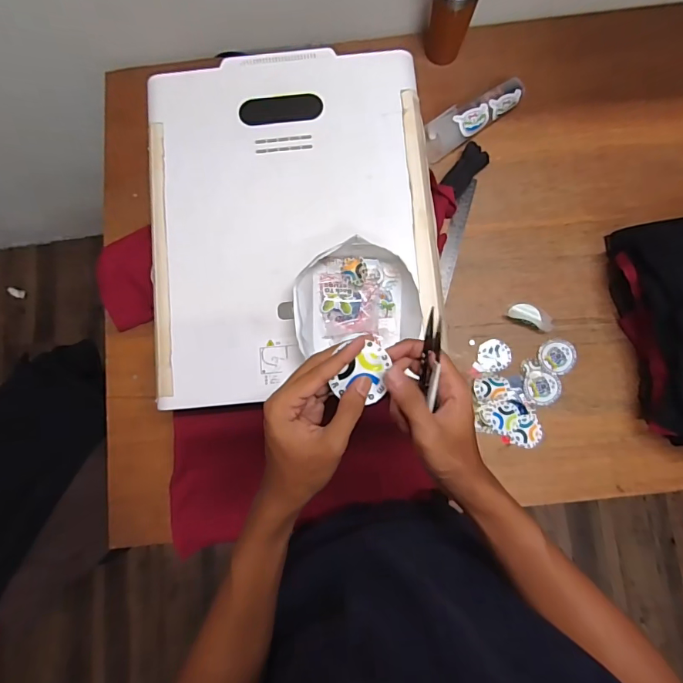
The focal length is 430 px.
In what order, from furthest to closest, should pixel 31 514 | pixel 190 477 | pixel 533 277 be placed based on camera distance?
pixel 31 514
pixel 533 277
pixel 190 477

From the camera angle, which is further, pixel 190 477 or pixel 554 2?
pixel 554 2

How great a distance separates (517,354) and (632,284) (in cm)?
20.3

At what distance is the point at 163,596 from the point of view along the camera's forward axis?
1.364 m

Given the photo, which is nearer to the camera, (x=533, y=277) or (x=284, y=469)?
(x=284, y=469)

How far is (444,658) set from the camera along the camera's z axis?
0.975ft

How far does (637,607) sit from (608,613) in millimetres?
1419

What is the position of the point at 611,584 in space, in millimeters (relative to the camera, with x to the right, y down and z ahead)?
(879, 791, 1395)

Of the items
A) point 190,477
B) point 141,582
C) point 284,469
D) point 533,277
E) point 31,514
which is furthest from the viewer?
point 141,582

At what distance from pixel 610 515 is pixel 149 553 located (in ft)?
4.958

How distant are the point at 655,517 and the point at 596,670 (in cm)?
142.7

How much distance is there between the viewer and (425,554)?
41.7 centimetres

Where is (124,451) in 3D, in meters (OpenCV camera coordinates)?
(-0.364, 0.184, 0.719)

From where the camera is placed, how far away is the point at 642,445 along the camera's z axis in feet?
2.330

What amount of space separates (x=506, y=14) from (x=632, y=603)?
170.4cm

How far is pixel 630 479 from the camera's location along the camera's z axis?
0.703 meters

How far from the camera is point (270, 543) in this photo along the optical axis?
1.198ft

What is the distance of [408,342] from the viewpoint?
1.253 ft

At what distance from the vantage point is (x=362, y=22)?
0.879 meters

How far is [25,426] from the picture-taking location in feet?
2.904

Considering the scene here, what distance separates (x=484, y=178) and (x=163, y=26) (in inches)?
28.14

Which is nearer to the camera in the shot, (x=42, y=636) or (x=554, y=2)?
(x=554, y=2)

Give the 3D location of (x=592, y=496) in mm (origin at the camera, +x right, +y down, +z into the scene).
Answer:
(406, 252, 695)
